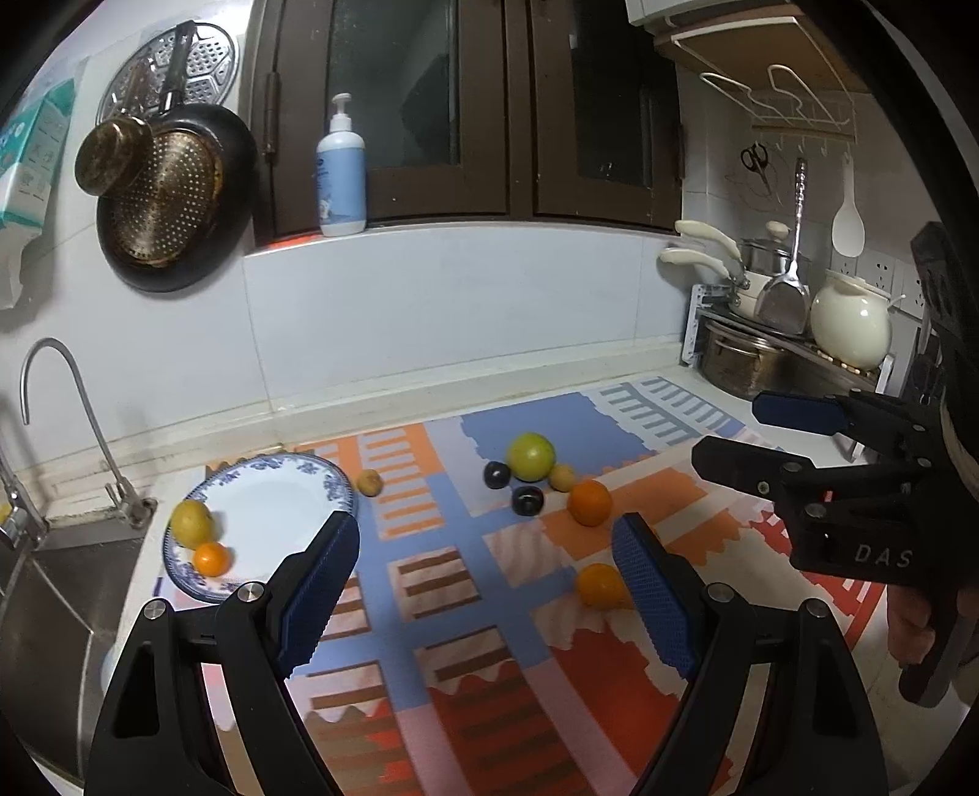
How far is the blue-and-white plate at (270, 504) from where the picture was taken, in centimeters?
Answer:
34.4 cm.
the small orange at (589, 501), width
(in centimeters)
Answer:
4.0 cm.
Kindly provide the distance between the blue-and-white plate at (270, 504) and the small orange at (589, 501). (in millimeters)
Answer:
319 mm.
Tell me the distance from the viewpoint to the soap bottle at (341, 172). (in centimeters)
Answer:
34.7 cm.
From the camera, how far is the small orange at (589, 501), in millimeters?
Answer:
309 mm.
